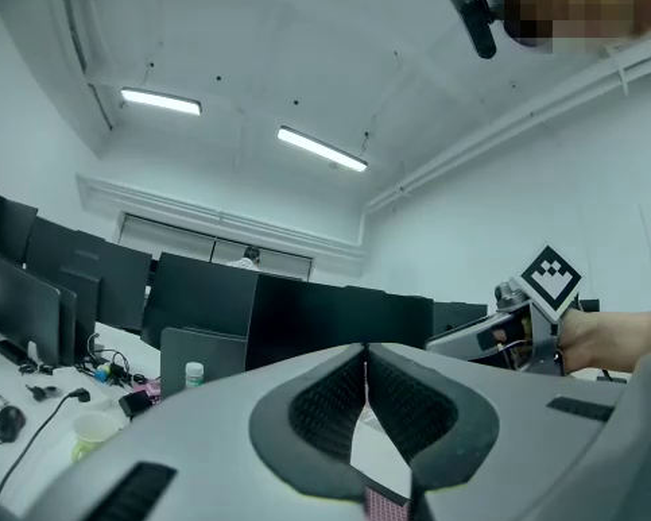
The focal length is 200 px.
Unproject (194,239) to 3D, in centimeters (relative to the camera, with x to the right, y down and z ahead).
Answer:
(-222.3, -32.3, 323.7)

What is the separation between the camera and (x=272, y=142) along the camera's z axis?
2905 mm

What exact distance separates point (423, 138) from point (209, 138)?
3.356m

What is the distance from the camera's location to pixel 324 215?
3772 millimetres

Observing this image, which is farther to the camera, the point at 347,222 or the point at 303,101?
the point at 347,222

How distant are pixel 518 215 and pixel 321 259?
3.100 meters

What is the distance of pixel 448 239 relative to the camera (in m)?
2.248

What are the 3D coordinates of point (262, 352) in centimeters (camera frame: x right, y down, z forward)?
(-13.5, 19.2, 41.0)

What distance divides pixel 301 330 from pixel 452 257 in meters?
2.325

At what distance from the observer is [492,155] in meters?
1.727

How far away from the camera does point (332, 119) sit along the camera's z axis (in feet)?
7.824

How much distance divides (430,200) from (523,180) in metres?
1.326

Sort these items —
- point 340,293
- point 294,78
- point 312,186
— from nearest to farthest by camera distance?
point 340,293
point 294,78
point 312,186

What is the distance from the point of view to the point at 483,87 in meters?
1.285

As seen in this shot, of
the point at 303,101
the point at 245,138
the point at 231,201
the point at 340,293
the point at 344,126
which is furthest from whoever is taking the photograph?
the point at 231,201

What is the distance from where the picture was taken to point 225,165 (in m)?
3.170

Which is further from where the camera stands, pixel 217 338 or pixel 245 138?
pixel 245 138

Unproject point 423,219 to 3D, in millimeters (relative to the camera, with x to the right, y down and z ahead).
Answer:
(1429, -599, 2697)

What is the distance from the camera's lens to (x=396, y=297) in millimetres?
542

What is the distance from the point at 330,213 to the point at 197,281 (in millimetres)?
3277

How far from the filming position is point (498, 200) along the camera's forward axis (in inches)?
65.44

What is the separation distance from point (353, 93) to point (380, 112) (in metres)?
0.415

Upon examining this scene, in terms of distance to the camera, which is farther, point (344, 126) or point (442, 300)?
point (344, 126)
